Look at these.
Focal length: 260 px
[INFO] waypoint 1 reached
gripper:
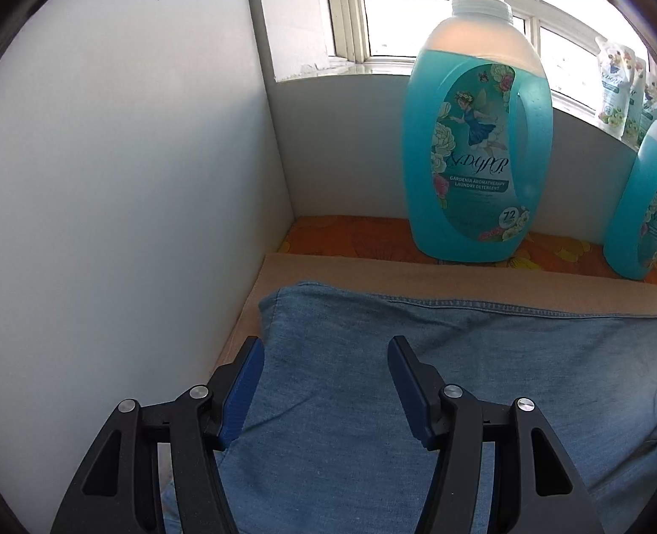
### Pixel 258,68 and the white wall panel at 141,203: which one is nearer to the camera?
the white wall panel at 141,203

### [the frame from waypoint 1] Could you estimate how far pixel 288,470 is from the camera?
5.1 in

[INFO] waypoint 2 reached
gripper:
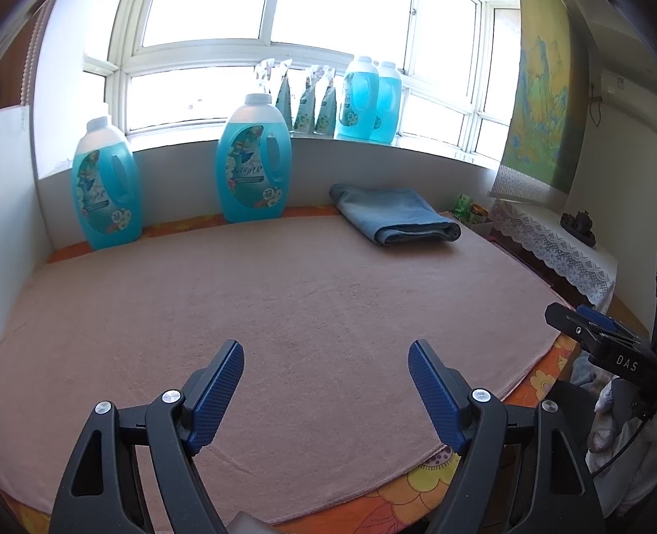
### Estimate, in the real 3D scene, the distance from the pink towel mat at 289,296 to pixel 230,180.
10.8 in

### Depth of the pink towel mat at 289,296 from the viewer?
13.8 in

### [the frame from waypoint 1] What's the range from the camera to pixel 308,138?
11.8 in

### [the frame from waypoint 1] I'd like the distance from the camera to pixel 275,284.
10.8 in

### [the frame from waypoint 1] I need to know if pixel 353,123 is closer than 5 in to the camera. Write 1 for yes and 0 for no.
0

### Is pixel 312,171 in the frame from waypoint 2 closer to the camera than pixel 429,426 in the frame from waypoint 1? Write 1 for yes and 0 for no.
0

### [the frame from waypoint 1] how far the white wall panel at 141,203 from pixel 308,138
8.6 in

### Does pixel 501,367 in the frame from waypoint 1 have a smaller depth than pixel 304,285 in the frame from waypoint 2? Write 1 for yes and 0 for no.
1

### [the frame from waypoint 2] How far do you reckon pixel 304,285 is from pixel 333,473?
10.2 in

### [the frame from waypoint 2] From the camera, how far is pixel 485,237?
32.8 in

